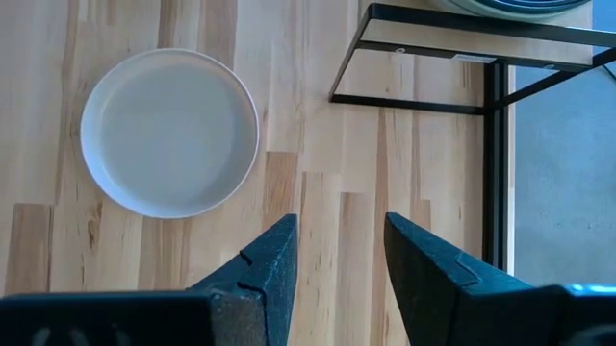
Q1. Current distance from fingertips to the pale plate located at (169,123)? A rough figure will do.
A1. 31 centimetres

